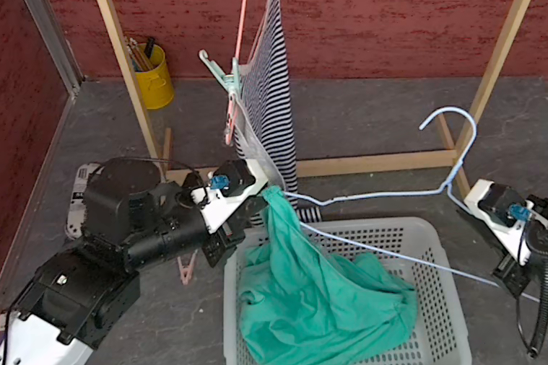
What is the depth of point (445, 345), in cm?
79.5
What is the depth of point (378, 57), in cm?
120.6
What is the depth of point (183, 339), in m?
0.86
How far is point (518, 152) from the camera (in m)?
1.11
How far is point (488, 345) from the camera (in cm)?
86.3
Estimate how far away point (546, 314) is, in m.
0.50
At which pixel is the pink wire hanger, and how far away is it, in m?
(229, 122), 0.595 m
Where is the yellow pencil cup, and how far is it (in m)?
(157, 92), 1.123 m
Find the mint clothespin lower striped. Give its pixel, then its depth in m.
(232, 82), 0.607 m
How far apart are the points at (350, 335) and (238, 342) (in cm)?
17.6
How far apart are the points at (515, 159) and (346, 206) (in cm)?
37.9
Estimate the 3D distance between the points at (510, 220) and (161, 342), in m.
0.62
